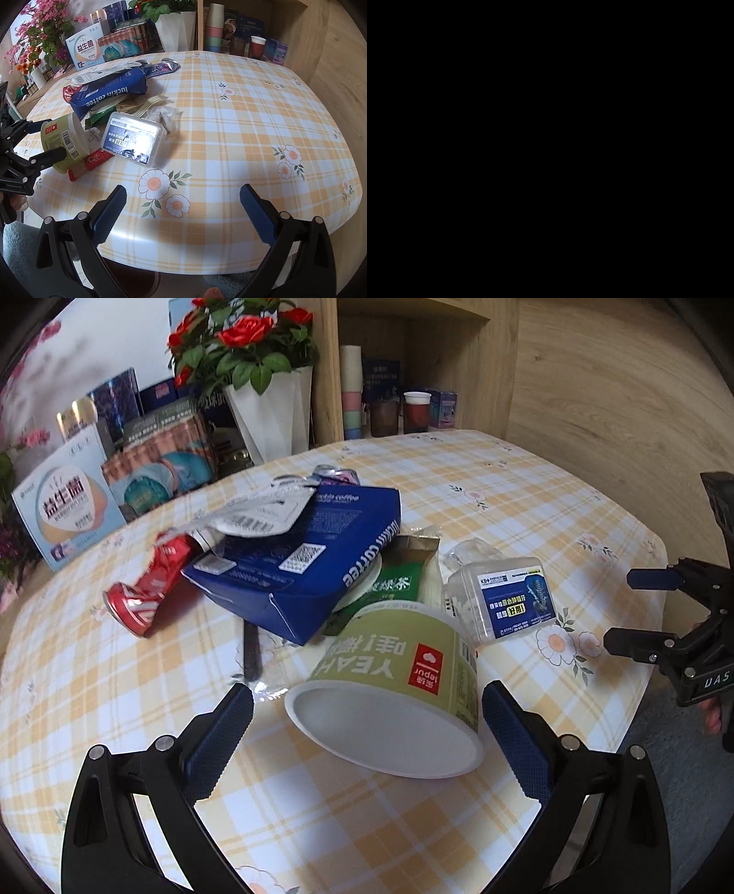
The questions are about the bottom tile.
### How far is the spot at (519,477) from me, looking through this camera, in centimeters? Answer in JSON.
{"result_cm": 39.8}

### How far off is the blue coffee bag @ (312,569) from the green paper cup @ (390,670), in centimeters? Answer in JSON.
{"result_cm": 9.5}

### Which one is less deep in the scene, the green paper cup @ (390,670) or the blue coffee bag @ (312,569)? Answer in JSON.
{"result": "green paper cup"}

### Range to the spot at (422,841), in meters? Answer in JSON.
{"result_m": 0.107}

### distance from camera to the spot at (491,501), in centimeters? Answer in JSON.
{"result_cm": 32.9}

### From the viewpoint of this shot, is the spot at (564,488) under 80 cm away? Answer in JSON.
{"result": true}

